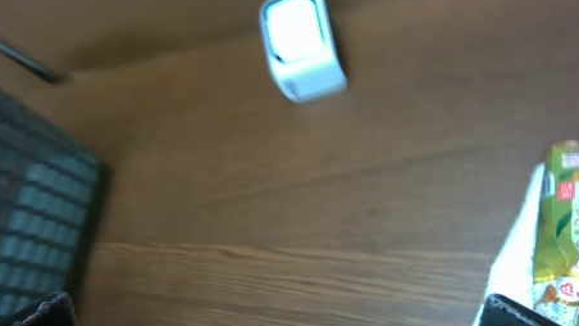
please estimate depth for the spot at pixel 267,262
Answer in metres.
about 0.524 m
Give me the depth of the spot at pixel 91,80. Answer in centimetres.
about 91.6 cm
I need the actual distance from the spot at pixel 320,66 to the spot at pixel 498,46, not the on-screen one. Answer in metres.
about 0.214 m
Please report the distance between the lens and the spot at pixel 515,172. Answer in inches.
about 17.2 in
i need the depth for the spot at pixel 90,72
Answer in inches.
about 36.7 in
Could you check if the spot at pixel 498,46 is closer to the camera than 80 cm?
yes
